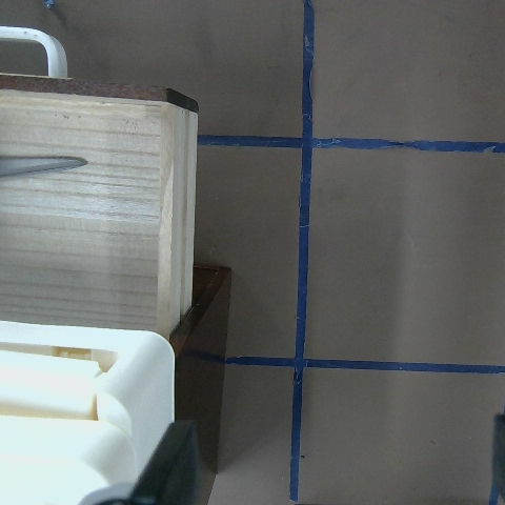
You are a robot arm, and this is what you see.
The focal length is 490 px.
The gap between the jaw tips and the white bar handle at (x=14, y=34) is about thirty-three centimetres.
